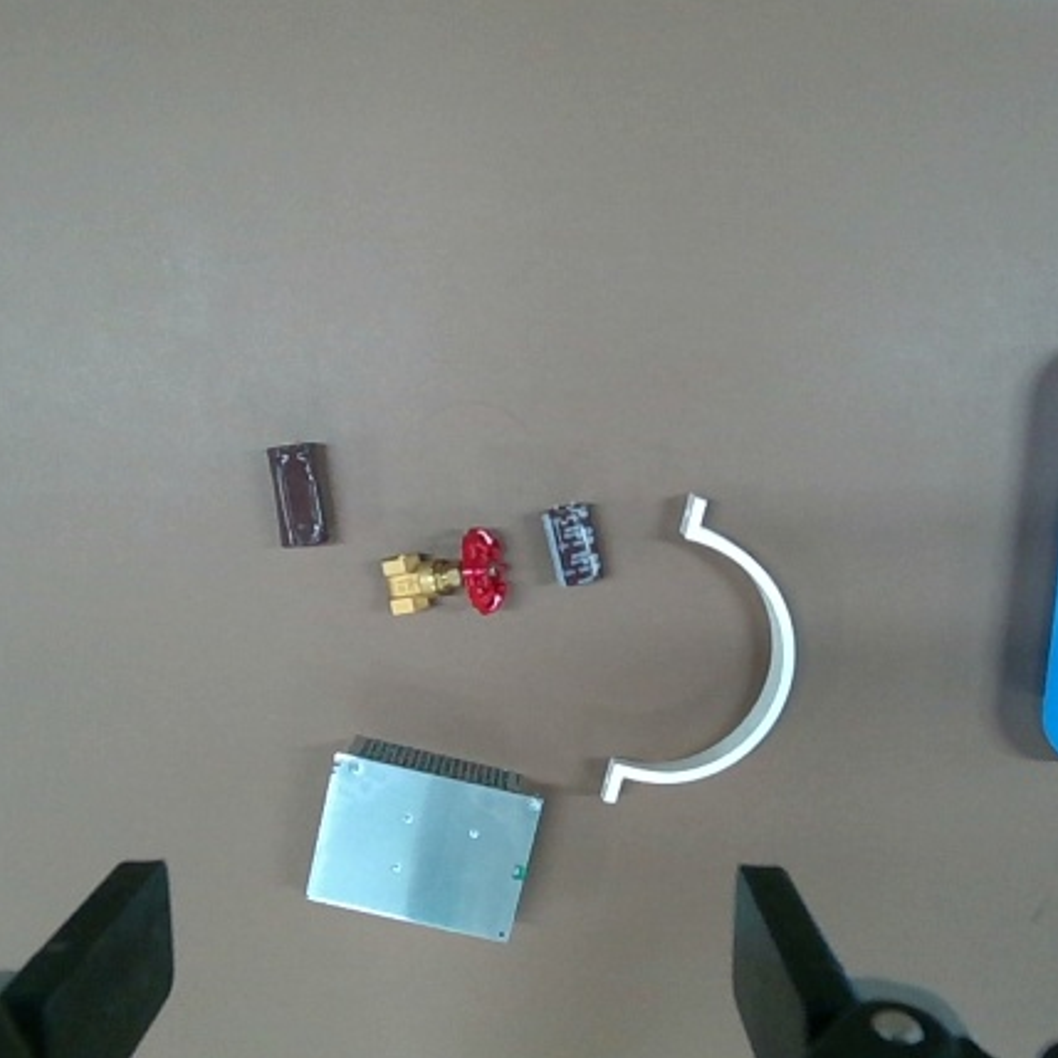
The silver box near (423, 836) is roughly 12.7 centimeters across.
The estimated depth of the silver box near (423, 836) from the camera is 58.7 centimeters.
